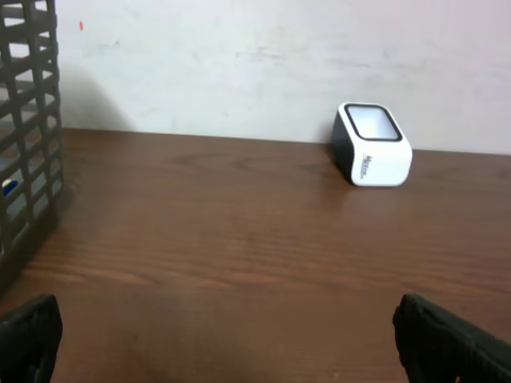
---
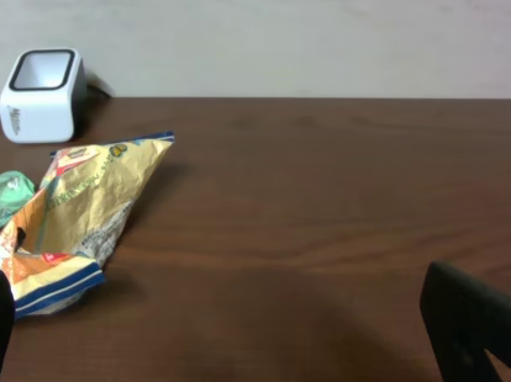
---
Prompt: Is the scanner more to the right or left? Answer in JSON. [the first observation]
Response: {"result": "right"}

